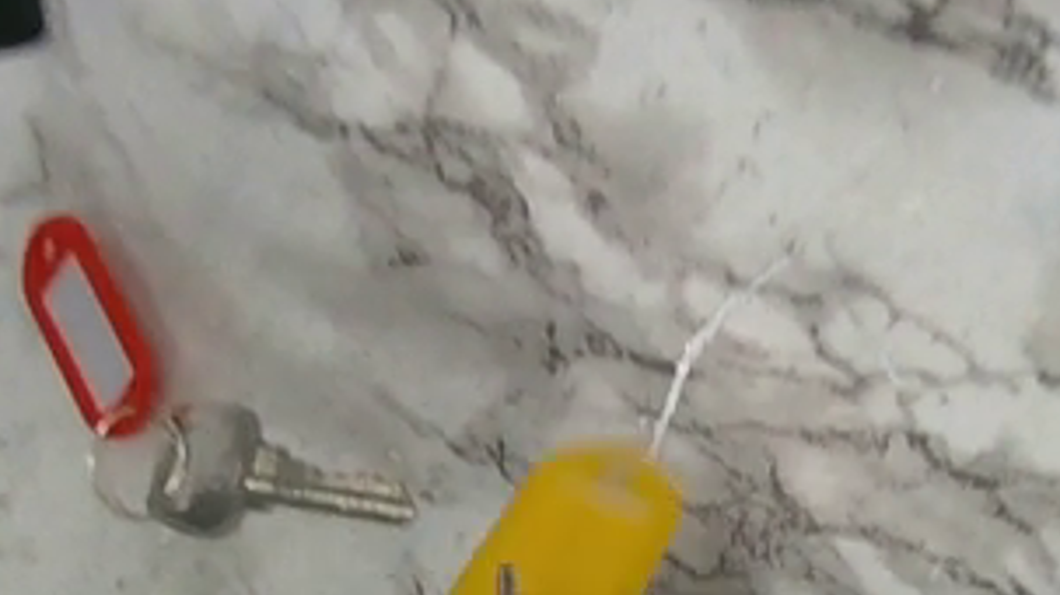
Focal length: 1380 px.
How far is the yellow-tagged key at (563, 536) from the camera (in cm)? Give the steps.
Actual span ≈ 2.1 cm
Edges: (508, 509), (649, 579)
Span in the image = √((649 − 508)² + (579 − 509)²) = 157 px
Depth = focal length × actual span / span in the image = 1380 × 2.1 / 157 = 18.5 cm
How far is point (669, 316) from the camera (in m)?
0.234
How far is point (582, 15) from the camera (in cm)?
25.0
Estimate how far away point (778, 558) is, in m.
0.221
